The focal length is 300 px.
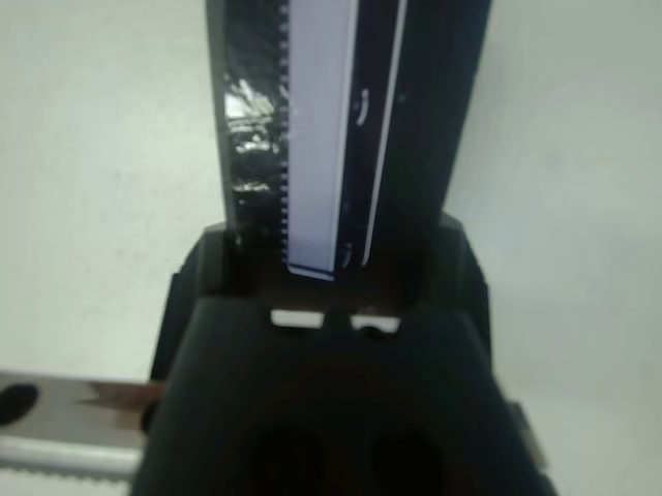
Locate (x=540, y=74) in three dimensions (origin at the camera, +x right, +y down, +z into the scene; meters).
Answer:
(0.084, -0.064, 0.111)

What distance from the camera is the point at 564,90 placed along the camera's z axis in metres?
0.111

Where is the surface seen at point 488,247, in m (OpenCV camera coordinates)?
(0.067, -0.001, 0.117)

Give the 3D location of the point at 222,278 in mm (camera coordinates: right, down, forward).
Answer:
(-22, 7, 76)

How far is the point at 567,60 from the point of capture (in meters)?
0.110

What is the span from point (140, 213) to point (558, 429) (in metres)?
0.188

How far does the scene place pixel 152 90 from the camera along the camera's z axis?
11.1 centimetres

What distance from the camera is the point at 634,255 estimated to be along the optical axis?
0.117 m

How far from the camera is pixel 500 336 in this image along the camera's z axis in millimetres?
120

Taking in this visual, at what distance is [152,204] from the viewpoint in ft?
0.376

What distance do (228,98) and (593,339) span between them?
157 millimetres

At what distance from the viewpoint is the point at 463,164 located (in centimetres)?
11.4

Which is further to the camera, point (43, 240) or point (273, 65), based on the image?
point (43, 240)

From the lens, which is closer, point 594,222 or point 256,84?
point 256,84

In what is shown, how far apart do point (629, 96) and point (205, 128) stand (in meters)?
0.161

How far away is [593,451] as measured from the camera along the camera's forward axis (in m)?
0.124

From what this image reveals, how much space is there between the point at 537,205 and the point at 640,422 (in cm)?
10.6

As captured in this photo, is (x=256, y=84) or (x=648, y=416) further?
(x=648, y=416)

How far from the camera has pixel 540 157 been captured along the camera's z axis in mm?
114

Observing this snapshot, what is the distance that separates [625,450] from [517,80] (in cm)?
16.1

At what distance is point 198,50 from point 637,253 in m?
0.185
